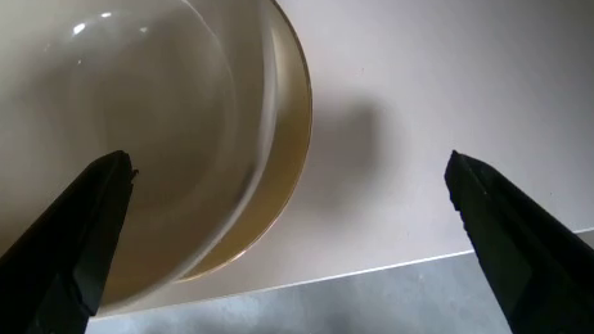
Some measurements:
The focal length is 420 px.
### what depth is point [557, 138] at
about 0.190 meters

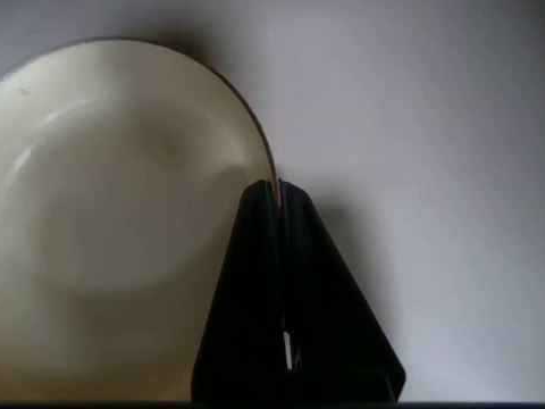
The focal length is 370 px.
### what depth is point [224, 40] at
about 0.160 meters

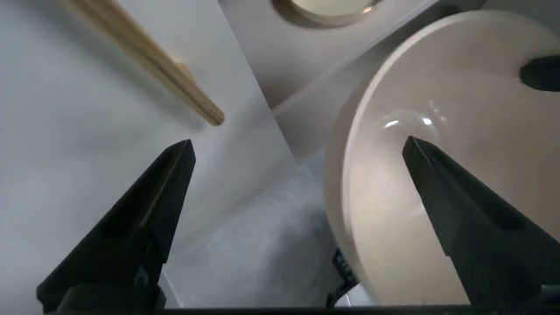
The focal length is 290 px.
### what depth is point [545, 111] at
about 0.154 meters

